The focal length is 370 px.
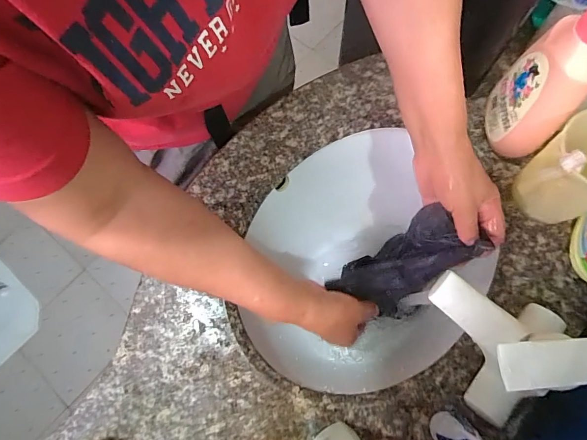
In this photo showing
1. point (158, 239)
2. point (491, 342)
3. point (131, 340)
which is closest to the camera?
point (158, 239)

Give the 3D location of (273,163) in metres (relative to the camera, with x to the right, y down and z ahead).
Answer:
(-0.026, -0.071, 0.469)

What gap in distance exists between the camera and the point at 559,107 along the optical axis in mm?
359

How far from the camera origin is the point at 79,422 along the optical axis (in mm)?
379

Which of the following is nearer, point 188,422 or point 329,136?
point 188,422

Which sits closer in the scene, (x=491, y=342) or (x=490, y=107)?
(x=491, y=342)

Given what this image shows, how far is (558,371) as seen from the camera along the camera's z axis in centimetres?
28.7

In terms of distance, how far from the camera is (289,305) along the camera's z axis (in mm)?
370

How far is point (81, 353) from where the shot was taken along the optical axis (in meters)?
1.09

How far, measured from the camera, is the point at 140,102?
261 millimetres

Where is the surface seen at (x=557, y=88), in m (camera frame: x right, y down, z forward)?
(0.247, -0.123, 0.349)

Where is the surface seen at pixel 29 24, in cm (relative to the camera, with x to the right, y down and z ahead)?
(-13.3, -9.8, 18.5)

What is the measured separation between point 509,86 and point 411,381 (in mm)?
342

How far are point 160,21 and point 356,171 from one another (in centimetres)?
35.9

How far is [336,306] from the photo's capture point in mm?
396

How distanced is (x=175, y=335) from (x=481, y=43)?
18.25 inches

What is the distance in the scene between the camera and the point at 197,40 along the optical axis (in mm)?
260

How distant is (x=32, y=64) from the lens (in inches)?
7.58

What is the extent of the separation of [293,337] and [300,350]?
21 millimetres

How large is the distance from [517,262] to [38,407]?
1.26 m

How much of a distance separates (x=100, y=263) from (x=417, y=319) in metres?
1.01

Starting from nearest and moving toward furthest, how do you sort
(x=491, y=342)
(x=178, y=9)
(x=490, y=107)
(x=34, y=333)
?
(x=178, y=9)
(x=491, y=342)
(x=490, y=107)
(x=34, y=333)
